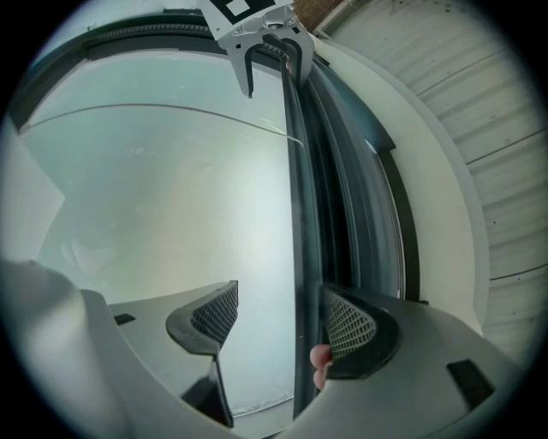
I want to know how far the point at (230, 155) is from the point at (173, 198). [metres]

Close to 0.093 m.

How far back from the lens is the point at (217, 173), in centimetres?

The point at (217, 173) sits about 14.9 cm away.

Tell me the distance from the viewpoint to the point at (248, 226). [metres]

Looks like 0.154 m.

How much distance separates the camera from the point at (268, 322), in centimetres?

It's 13.8 cm away.

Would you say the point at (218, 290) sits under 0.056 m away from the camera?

no

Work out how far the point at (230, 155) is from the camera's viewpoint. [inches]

I'd say 6.4 in.

